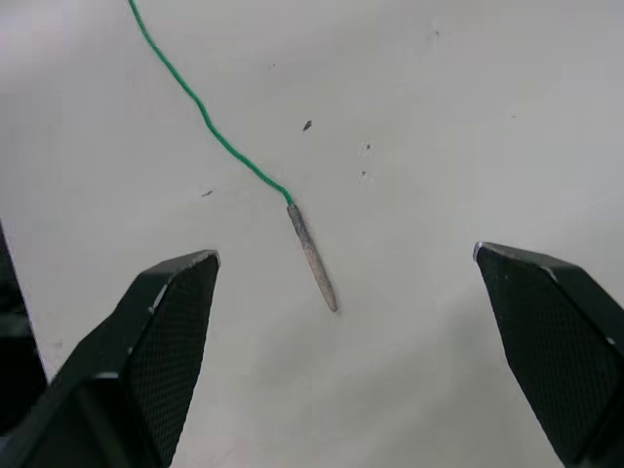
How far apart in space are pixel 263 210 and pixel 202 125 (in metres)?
0.065

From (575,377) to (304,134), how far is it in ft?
0.513

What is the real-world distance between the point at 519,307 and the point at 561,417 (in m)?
0.022

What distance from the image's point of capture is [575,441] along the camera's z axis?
0.066 metres

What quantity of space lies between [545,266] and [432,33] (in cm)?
18.8

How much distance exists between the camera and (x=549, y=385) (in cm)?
7.2

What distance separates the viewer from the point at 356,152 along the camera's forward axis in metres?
0.185

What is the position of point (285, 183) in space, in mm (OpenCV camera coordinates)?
(-13, -22, 181)

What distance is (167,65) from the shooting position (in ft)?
0.737

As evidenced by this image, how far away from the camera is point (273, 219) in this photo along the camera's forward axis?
17.4cm

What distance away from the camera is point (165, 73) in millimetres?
225

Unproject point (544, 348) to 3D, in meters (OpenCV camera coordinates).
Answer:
(0.045, 0.023, 0.073)

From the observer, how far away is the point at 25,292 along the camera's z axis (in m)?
0.173

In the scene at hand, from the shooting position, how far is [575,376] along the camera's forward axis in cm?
6.5

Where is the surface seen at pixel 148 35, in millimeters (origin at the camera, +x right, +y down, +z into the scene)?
(-104, -124, 240)

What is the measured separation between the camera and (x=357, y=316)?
0.146m

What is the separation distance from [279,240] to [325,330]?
45mm

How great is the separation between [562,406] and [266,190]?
0.140 m
